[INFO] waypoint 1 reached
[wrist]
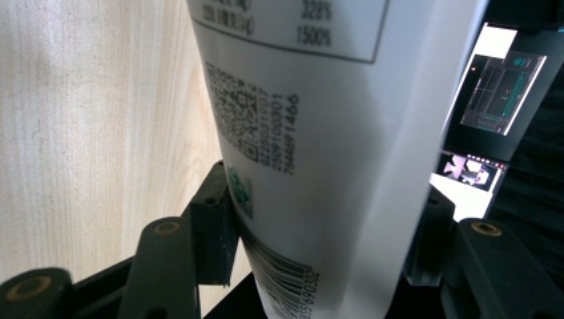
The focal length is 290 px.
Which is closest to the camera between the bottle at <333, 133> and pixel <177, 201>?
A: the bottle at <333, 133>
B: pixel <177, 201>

A: the bottle at <333, 133>

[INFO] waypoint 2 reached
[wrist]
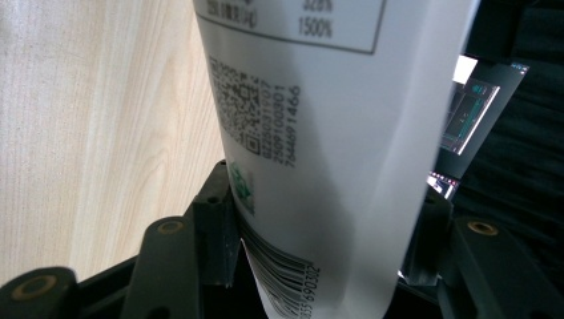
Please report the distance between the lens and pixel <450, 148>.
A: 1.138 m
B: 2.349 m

A: 1.138 m

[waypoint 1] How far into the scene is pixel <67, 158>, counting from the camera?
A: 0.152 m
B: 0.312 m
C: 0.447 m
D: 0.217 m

A: 0.152 m

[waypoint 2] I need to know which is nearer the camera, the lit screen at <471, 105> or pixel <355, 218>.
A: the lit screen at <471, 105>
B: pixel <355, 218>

B: pixel <355, 218>

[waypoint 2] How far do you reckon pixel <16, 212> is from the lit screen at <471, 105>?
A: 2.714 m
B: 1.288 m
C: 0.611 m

B: 1.288 m

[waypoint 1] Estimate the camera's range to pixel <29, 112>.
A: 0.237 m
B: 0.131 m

B: 0.131 m

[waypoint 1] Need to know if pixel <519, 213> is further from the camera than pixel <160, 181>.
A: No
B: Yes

B: Yes

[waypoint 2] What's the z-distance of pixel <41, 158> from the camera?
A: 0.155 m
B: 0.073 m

A: 0.155 m

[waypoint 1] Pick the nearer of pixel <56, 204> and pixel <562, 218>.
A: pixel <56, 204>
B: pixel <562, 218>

A: pixel <56, 204>

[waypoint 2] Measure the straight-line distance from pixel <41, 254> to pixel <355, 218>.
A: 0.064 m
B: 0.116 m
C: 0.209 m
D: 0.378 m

C: 0.209 m

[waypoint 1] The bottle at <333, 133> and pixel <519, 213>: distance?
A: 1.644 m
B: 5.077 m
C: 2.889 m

A: 1.644 m

